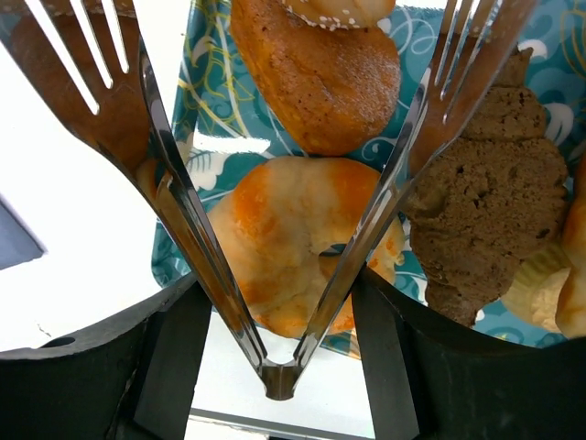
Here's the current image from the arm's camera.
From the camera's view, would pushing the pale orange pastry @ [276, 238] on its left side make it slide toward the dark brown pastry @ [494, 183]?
Yes.
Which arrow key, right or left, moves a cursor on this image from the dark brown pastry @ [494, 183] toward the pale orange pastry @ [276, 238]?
Left.
